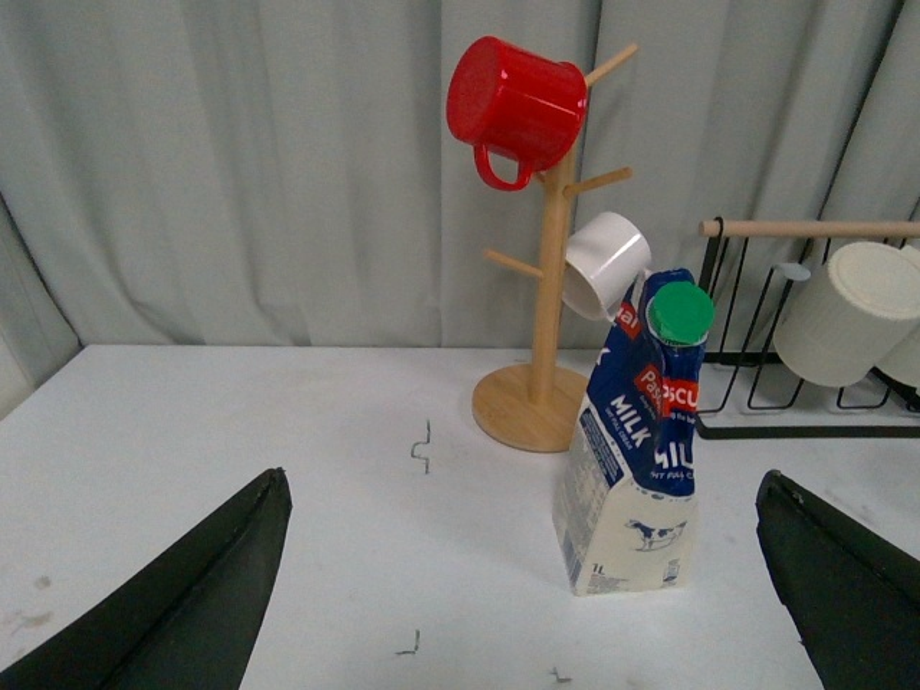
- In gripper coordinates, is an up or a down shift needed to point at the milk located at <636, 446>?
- down
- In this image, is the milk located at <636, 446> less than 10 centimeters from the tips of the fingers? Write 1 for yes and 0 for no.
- 0
